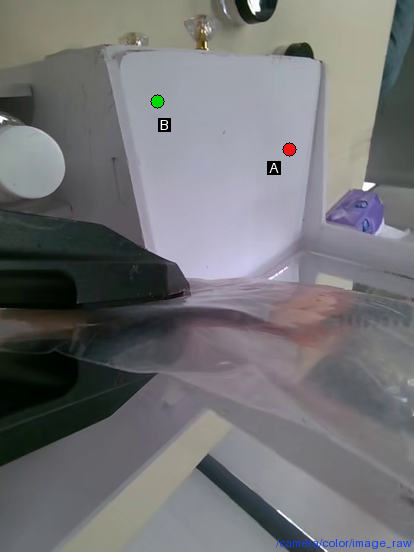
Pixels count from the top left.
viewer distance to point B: 13 centimetres.
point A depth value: 22 centimetres.
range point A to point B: 11 centimetres.
